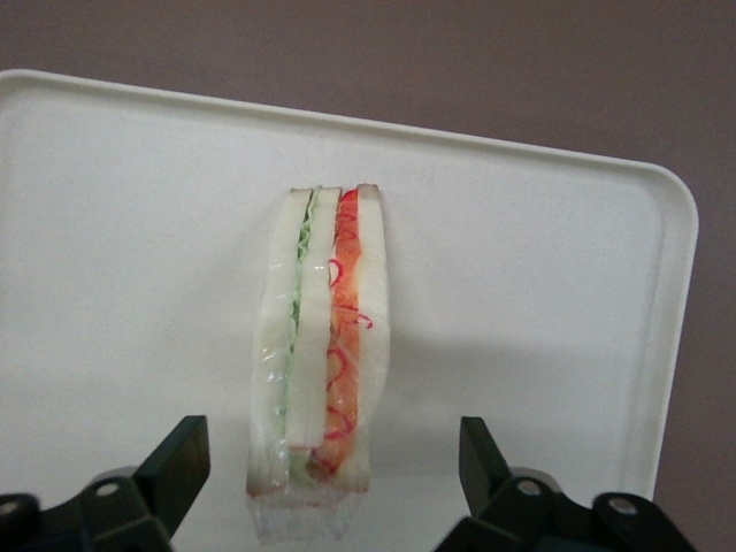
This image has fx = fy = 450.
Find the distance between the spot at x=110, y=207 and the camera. 22.5 cm.
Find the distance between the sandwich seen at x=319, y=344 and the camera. 15.7 cm.
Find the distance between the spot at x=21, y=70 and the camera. 21.3 cm.
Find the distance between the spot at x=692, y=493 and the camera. 25.8 cm.
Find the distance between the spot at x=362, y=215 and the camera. 19.7 cm.
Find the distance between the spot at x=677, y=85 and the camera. 24.3 cm.
